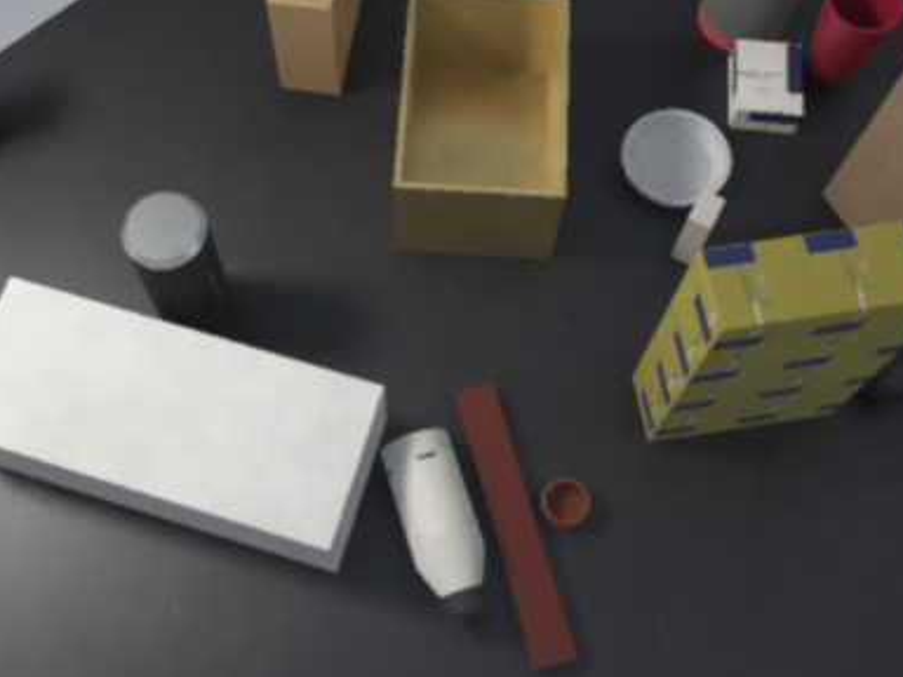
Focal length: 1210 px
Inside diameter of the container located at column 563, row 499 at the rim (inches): 1.0
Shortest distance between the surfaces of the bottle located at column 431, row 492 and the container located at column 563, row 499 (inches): 1.8
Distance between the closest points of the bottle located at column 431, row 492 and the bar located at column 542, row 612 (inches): 0.5
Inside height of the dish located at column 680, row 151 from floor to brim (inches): 0.5
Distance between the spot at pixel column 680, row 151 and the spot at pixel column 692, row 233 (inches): 3.8
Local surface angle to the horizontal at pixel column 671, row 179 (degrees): 0
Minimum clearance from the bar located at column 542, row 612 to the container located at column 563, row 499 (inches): 0.3
